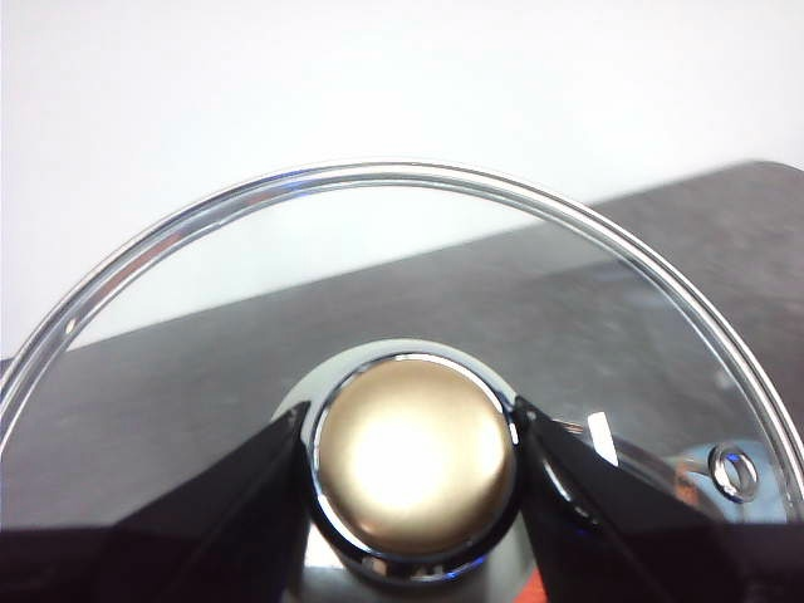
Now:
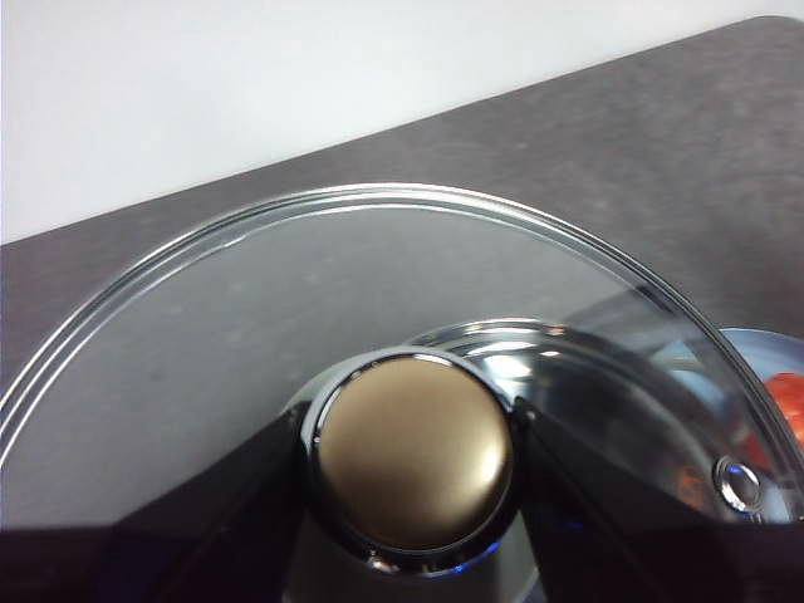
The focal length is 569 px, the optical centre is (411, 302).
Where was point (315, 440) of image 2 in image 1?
moved
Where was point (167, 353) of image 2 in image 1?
hidden
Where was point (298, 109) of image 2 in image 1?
[343, 237]
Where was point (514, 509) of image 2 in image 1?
on the gripper
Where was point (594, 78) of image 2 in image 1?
[605, 212]
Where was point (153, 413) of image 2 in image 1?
hidden
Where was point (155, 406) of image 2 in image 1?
hidden
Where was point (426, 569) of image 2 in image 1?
moved
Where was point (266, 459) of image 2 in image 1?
on the gripper
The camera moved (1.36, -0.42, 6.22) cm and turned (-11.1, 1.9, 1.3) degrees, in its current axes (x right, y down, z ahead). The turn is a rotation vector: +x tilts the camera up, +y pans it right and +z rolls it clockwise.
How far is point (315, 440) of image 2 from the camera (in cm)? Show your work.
Match in image 1: it moved, so can't triangulate
Estimated depth ≈ 10.5 cm
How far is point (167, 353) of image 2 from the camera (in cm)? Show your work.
Match in image 1: hidden, so can't triangulate
Estimated depth ≈ 16.7 cm
